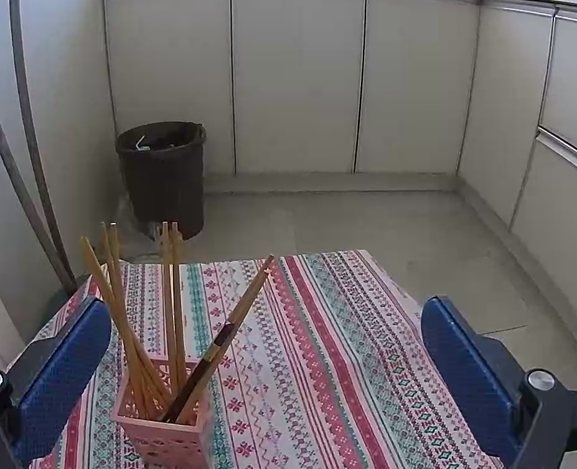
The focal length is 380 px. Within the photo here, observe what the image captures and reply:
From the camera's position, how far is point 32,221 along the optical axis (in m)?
0.520

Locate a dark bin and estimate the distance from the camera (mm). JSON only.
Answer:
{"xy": [163, 177], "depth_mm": 945}

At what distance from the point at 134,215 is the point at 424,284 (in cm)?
80.0

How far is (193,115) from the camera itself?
1.134 metres

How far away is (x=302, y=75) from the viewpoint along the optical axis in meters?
1.087

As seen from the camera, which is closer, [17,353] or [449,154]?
[17,353]

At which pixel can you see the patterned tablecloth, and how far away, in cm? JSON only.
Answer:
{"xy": [331, 411], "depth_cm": 38.6}

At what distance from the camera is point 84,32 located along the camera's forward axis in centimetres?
82.8

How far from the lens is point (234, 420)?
0.372 m

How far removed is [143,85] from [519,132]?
1.129 metres

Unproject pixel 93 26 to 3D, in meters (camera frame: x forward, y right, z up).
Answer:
(0.869, -0.554, 0.579)

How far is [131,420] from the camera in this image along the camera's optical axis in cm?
26.3

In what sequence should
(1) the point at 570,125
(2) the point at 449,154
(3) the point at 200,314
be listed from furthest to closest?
1. (2) the point at 449,154
2. (1) the point at 570,125
3. (3) the point at 200,314

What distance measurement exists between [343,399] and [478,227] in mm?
986

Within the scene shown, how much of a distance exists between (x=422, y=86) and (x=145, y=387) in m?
1.162

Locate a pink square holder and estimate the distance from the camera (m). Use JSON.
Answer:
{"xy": [169, 436], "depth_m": 0.275}

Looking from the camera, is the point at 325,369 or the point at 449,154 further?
the point at 449,154

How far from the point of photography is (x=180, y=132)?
109.8cm

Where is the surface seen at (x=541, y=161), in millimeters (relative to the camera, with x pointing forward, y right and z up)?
(828, 662, 171)

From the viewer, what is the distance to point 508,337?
783 mm
